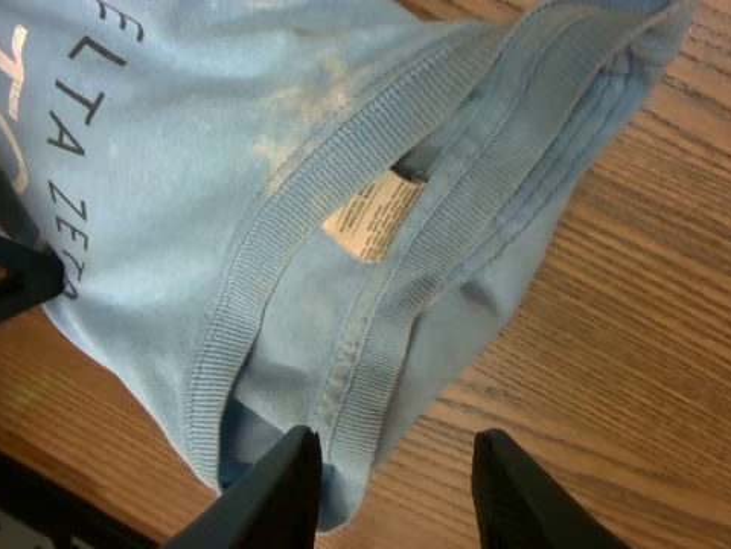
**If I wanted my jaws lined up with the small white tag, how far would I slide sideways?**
0.9 centimeters to the left

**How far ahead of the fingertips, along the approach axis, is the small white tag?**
Around 6.4 centimeters

